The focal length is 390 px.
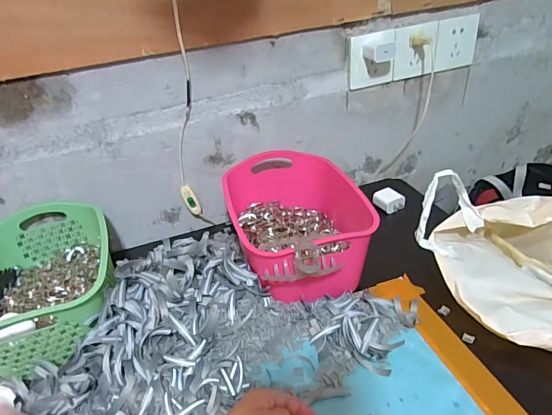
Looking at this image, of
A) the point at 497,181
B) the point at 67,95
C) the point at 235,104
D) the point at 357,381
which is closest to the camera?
the point at 357,381

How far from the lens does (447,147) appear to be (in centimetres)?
90.0

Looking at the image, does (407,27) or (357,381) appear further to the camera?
(407,27)

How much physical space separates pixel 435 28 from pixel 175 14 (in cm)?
45.6

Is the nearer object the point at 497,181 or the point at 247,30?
the point at 247,30

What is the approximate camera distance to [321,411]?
435 mm

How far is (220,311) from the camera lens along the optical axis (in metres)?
0.523

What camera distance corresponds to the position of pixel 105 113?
0.628m

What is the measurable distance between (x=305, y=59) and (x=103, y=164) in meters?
0.380

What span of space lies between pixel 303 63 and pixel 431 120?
0.330 metres

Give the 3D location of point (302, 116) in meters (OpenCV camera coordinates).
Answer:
(0.048, -0.163, 0.737)

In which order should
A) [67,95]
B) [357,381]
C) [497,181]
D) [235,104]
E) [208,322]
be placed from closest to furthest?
[357,381], [208,322], [67,95], [235,104], [497,181]

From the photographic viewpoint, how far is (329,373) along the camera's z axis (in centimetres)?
46.5

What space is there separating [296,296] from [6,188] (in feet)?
1.613

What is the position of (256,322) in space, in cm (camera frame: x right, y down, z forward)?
(-2.7, 15.8, 52.4)

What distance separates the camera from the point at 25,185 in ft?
2.104

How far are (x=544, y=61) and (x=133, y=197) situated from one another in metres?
0.889

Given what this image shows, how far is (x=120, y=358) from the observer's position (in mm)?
470

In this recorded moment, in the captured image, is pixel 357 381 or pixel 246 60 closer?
pixel 357 381

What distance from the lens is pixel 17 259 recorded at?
646 millimetres

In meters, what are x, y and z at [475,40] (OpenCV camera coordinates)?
(0.377, -0.311, 0.775)

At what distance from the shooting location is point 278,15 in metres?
0.627

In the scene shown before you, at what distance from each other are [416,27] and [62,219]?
27.17 inches
